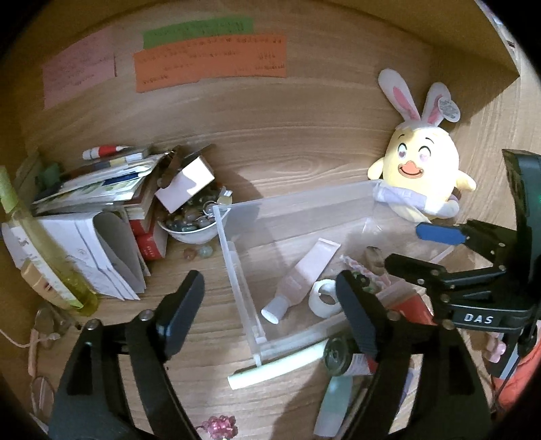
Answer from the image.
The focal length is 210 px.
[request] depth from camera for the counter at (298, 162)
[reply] 34.0 cm
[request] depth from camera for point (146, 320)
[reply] 6.7 cm
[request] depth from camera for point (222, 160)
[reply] 30.2 cm
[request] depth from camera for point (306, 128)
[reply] 30.5 cm
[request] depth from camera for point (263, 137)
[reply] 29.8 cm
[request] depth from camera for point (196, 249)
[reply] 28.1 cm
